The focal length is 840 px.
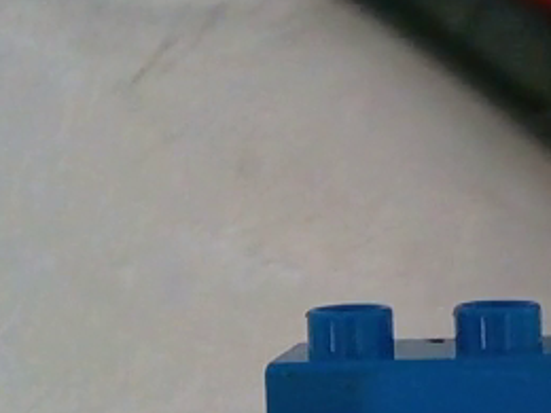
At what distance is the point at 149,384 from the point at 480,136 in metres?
0.118

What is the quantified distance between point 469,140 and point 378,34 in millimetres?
43

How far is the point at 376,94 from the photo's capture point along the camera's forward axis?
0.808 ft

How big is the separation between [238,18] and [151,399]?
117mm

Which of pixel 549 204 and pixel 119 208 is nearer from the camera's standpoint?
pixel 549 204

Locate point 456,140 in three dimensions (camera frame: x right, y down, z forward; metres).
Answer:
(0.052, -0.019, 0.237)

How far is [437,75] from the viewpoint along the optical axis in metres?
0.243

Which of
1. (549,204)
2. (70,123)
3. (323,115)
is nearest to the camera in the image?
(549,204)

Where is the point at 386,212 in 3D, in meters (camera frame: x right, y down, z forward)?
(0.032, 0.002, 0.238)

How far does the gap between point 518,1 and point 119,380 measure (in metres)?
0.152

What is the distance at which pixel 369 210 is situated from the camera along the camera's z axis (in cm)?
23.9

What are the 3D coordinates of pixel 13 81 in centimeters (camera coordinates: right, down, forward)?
(-8.0, -3.9, 28.0)

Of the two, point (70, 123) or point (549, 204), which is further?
point (70, 123)

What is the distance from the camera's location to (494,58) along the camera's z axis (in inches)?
7.98

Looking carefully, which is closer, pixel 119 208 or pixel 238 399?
pixel 238 399

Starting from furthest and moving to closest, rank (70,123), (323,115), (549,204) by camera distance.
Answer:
(70,123), (323,115), (549,204)

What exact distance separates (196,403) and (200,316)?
0.025 metres

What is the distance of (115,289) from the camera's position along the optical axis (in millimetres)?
255

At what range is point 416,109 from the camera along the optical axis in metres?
0.242

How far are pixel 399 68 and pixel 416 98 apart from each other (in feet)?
0.035

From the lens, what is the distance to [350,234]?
239mm

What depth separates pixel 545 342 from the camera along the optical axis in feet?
0.288

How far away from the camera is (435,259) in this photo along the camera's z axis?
231 mm
